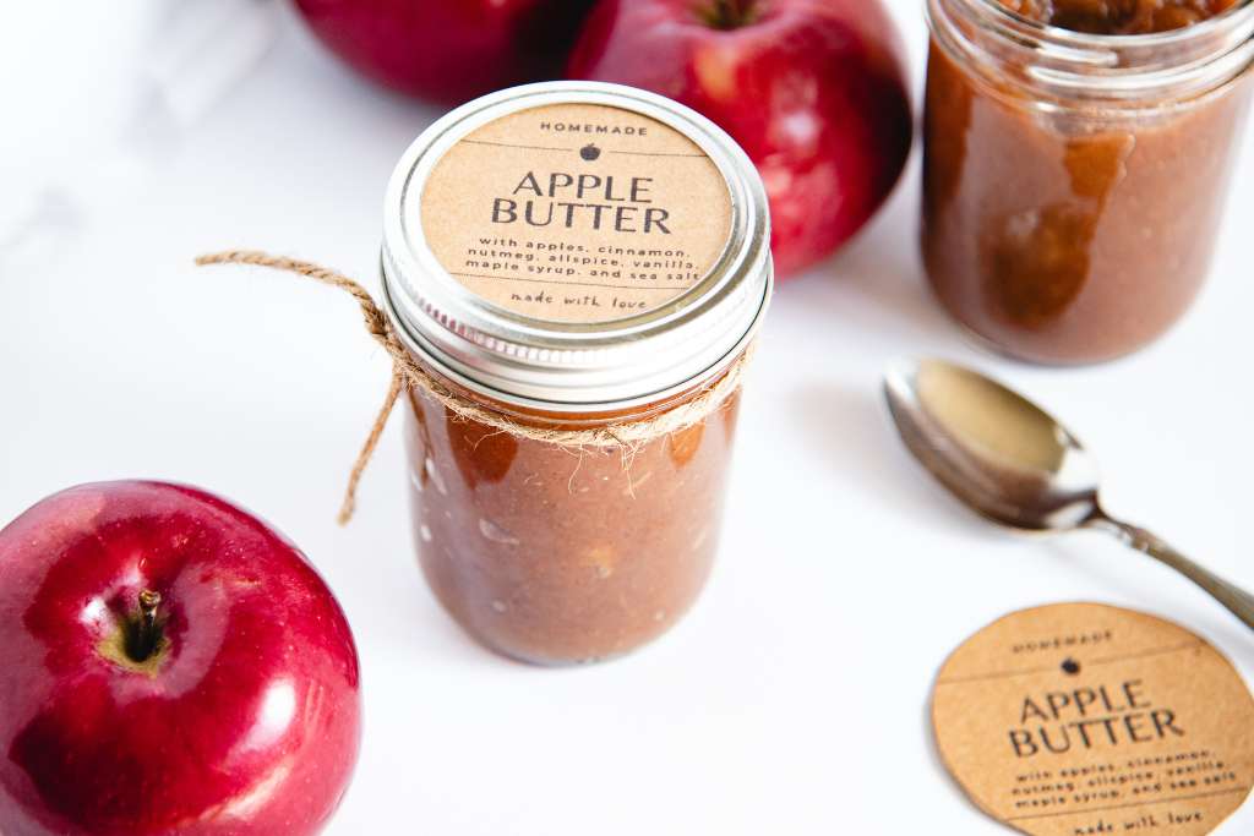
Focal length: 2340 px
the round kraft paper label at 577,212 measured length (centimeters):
5.8
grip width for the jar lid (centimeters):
7.1
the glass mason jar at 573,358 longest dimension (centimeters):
11.0
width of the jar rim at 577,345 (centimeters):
7.0
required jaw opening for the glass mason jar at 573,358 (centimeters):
6.3
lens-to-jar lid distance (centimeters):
43.8
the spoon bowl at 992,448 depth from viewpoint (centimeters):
52.7
